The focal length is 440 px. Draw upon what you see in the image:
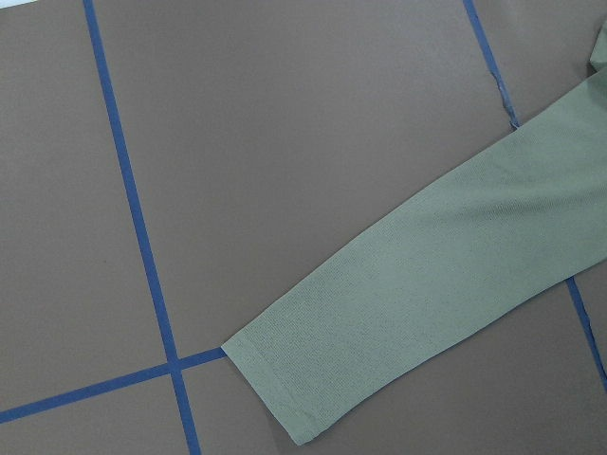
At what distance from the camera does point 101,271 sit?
0.415 meters

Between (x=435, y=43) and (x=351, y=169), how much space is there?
0.172 meters

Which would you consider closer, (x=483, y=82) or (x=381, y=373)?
(x=381, y=373)

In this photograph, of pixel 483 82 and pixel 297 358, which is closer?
pixel 297 358

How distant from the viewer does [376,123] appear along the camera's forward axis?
45.9cm

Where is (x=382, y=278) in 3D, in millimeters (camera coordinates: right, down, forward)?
(77, 47, 434)

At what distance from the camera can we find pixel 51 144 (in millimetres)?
430

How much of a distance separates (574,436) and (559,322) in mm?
108

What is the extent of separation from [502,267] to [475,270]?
0.092ft

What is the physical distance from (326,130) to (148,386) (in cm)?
30.0

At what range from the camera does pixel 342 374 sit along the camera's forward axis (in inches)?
16.39

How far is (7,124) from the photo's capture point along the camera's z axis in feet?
1.410

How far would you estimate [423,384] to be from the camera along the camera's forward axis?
0.422 metres

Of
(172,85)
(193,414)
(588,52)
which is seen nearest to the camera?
(193,414)

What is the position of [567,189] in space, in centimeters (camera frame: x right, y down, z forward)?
(27.6, -4.3, 46.1)

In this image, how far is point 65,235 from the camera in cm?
41.8

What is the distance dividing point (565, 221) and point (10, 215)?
550 mm

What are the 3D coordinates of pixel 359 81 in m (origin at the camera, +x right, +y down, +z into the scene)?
(0.059, -0.156, 0.465)

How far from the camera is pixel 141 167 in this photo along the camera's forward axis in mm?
433

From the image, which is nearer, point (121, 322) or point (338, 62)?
point (121, 322)

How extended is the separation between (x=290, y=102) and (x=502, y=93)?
228mm

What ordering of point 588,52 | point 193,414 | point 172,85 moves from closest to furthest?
point 193,414
point 172,85
point 588,52

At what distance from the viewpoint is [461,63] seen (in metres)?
0.476
